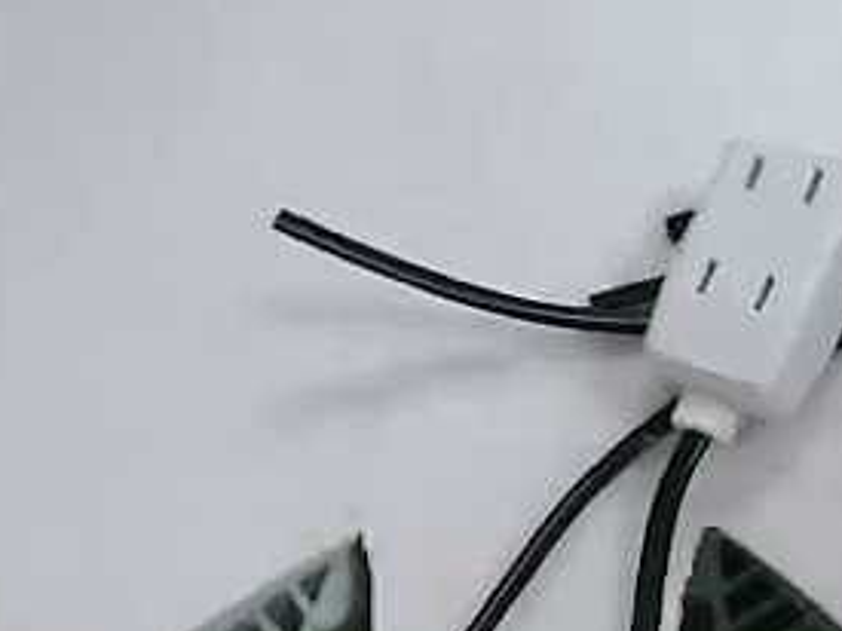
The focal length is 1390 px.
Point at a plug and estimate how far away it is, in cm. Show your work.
Pixel: (763, 283)
Edge pixels: (698, 428), (820, 154)
Size in pixels = √((820 − 698)² + (428 − 154)²) = 300 px
Physical size ≈ 5.0 cm
Distance = focal length × physical size ÷ size in pixels = 1390 × 5.0 ÷ 300 = 23.2 cm
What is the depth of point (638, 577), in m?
0.231
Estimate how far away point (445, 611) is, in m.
0.240
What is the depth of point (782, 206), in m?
0.230
